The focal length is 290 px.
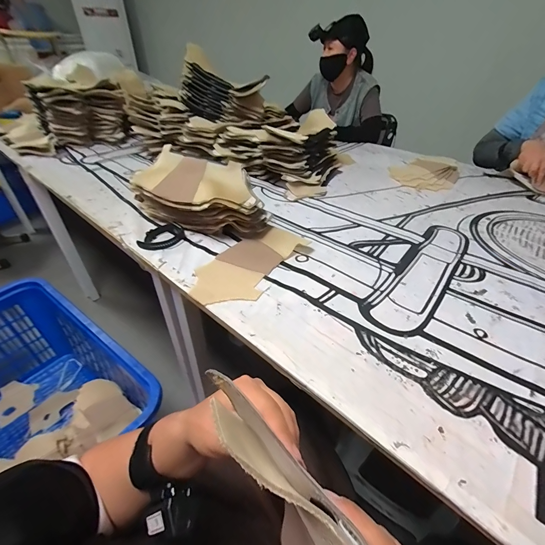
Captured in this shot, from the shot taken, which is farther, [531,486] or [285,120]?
[285,120]

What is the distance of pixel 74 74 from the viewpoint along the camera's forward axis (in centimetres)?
160.3

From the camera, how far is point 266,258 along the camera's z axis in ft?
2.078

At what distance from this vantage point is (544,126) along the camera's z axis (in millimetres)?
1087

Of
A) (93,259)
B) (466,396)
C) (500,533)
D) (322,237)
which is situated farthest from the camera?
(93,259)

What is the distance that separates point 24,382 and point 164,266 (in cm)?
121.8

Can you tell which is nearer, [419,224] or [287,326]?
[287,326]

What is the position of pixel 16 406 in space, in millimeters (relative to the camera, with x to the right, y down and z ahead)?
(-1087, 571, 1240)

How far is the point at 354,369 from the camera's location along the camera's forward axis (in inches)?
16.85

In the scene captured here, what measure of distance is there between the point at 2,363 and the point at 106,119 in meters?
1.145

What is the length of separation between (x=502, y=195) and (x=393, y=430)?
3.279ft

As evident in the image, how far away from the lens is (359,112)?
1545 millimetres

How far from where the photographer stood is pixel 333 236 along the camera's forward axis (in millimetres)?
735

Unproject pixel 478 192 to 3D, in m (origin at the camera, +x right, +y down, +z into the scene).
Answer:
(0.708, -0.275, 1.003)

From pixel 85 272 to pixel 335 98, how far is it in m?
1.740

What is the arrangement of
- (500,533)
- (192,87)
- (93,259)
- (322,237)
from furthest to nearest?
(93,259) → (192,87) → (322,237) → (500,533)

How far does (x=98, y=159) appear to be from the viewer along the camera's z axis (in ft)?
3.856

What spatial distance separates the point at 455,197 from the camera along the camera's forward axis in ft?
3.085

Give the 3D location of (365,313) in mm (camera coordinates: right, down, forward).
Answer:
(167, 74, 523)

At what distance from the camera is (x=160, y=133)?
1.232 meters

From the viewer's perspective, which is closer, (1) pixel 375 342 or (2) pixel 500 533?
(2) pixel 500 533

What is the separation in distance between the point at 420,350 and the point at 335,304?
0.505 feet

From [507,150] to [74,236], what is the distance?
2.018 m
